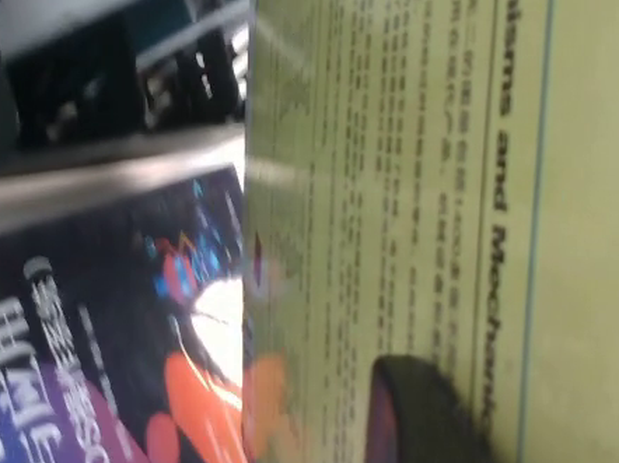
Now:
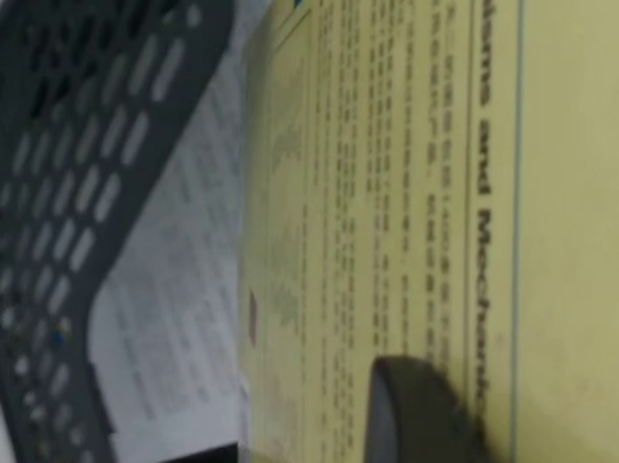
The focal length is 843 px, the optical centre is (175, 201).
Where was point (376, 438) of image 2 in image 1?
on the gripper
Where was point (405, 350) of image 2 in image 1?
moved
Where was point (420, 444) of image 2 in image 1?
on the gripper
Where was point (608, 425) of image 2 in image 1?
on the gripper
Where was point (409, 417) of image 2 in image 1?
on the gripper
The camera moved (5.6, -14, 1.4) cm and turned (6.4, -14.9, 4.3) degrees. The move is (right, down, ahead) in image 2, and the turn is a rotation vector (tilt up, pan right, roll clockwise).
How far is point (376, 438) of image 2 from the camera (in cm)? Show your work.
In image 1: it moves with the camera, so can't triangulate
Depth ≈ 10.7 cm
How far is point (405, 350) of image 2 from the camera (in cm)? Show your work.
In image 1: it moved, so can't triangulate
Depth ≈ 12.1 cm
